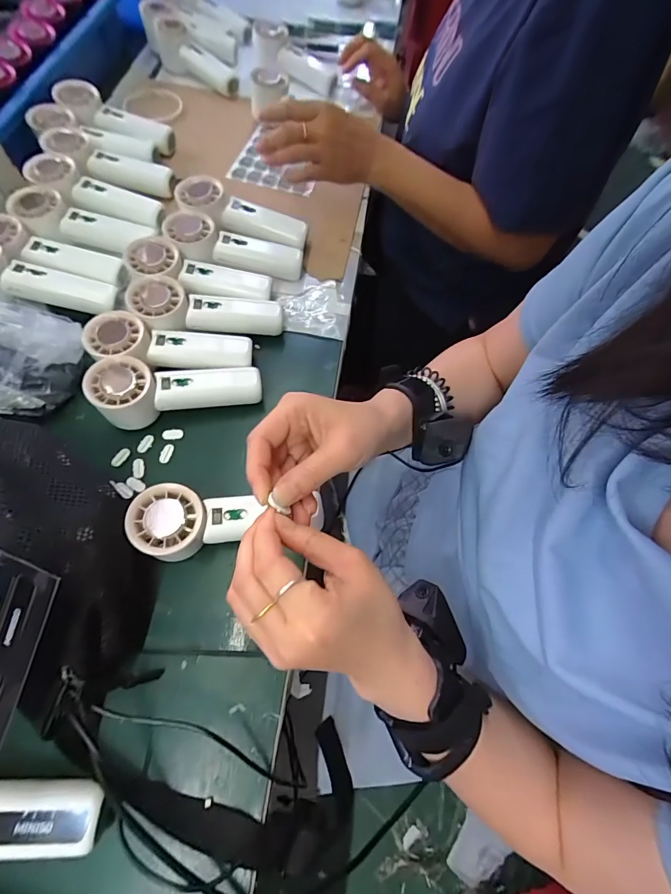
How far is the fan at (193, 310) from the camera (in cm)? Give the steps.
Edge pixels: (124, 300), (281, 310)
True size ≈ 17.2 cm
Size in pixels = √((281 - 124)² + (310 - 300)²) = 157 px
Focal length ≈ 390 px
Distance from the camera = focal length · true size / size in pixels = 390 · 17.2 / 157 = 42.7 cm
